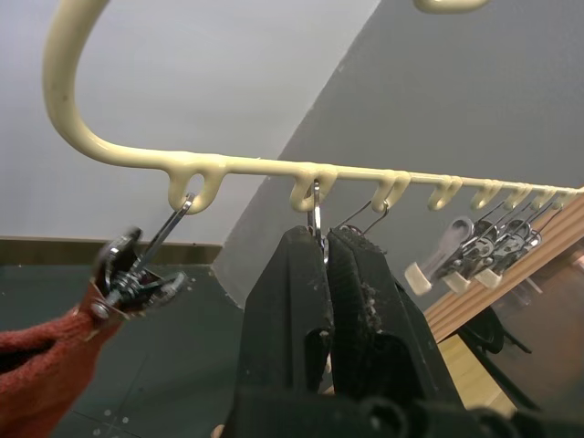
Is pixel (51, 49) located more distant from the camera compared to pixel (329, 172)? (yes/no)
No
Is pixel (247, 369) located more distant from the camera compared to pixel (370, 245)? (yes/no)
No
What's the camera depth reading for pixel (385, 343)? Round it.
6cm
